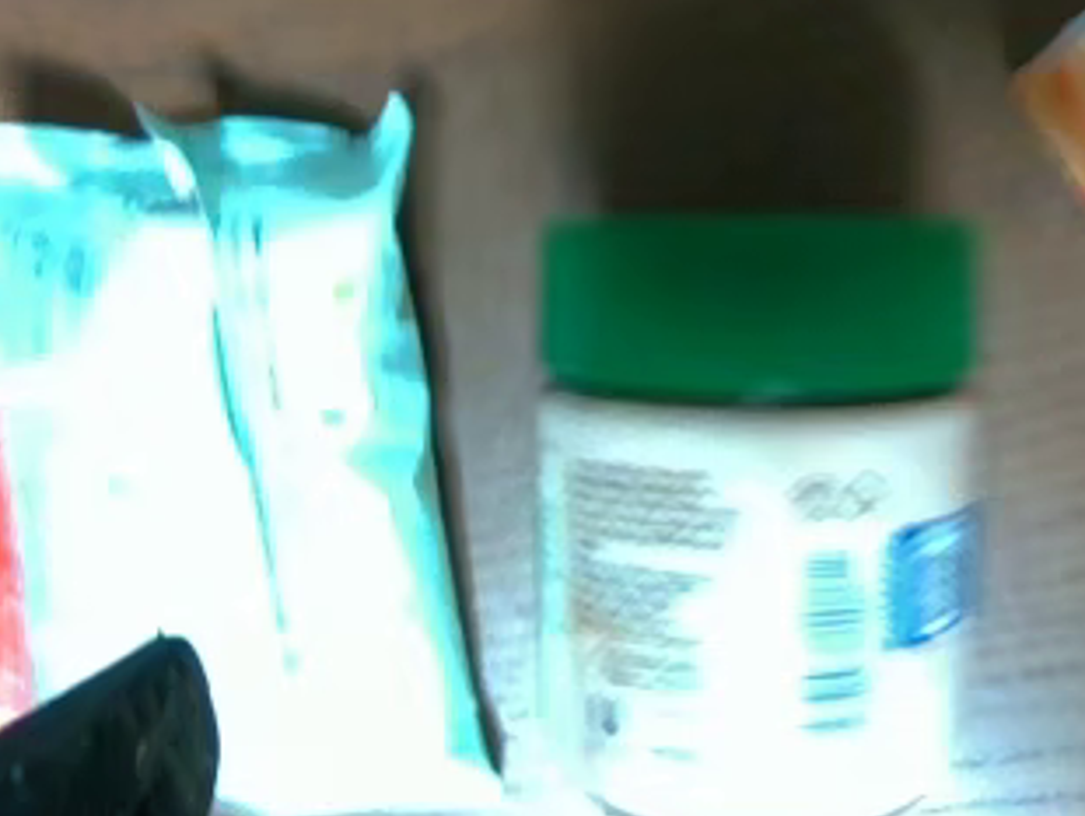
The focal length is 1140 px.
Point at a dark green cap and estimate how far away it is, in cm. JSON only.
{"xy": [712, 309], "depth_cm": 14.6}
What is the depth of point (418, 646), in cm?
20.0
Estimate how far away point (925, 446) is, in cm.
15.3
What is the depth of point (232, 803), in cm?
21.9
